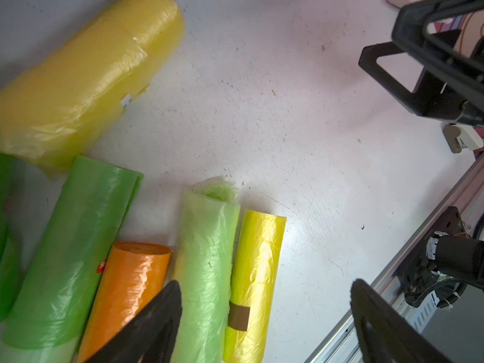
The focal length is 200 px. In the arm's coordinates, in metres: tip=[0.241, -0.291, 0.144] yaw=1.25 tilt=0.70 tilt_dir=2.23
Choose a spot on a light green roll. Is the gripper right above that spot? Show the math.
Light green roll: pixel (205, 257)
Going straight down, the gripper lands at: (222, 253)
Offset right in the image ≈ -0.014 m
Offset up in the image ≈ -0.002 m
Image right, in the arm's axes = (cos(yaw), sin(yaw)) = (cos(1.25), sin(1.25)) = (0.315, 0.949)
Image up, in the arm's axes = (-sin(yaw), cos(yaw)) = (-0.949, 0.315)
Move = offset right × image right + offset up × image up = -0.014 × (0.315, 0.949) + (-0.002) × (-0.949, 0.315) = (-0.003, -0.014) m
Target = tip + move = (0.241, -0.291) + (-0.003, -0.014) = (0.238, -0.305) m
Length of the move = √((-0.003)² + (-0.014)²) = 0.014 m
Lined up (within 0.02 m)? 0.014 < 0.02, so yes
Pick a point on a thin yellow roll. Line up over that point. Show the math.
Thin yellow roll: pixel (255, 250)
Going straight down, the gripper lands at: (222, 253)
Offset right in the image ≈ 0.033 m
Offset up in the image ≈ -0.004 m
Image right, in the arm's axes = (cos(yaw), sin(yaw)) = (cos(1.25), sin(1.25)) = (0.315, 0.949)
Image up, in the arm's axes = (-sin(yaw), cos(yaw)) = (-0.949, 0.315)
Move = offset right × image right + offset up × image up = 0.033 × (0.315, 0.949) + (-0.004) × (-0.949, 0.315) = (0.014, 0.030) m
Target = tip + move = (0.241, -0.291) + (0.014, 0.030) = (0.255, -0.261) m
Length of the move = √(0.014² + 0.030²) = 0.033 m
Lined up to begin with (within 0.02 m)? 0.033 ≥ 0.02, so no
